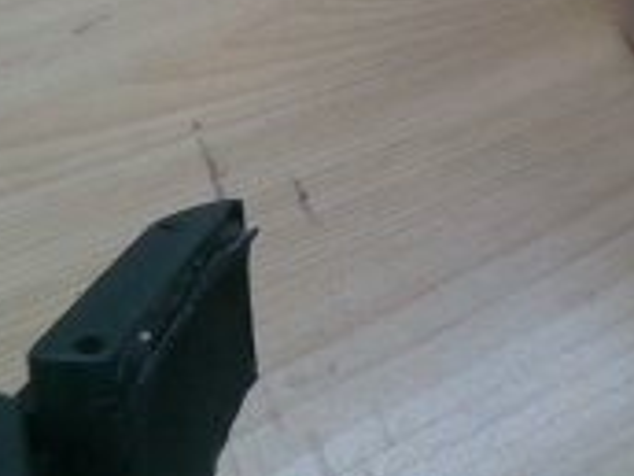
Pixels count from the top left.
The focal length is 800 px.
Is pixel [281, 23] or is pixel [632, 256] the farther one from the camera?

Pixel [281, 23] is more distant.

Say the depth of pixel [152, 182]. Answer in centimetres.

Somewhere near 23.5 cm.

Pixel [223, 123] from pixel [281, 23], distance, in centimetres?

Straight line: 4.0 cm.

